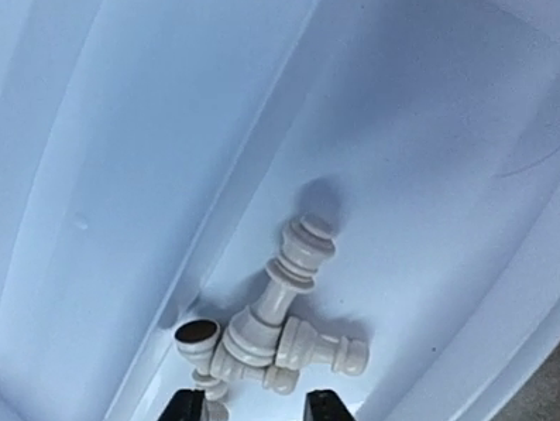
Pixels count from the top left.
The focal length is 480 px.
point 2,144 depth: 6.1 inches
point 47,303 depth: 7.3 inches
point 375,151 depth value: 5.3 inches
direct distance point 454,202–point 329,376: 2.7 inches
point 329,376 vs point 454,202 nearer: point 454,202
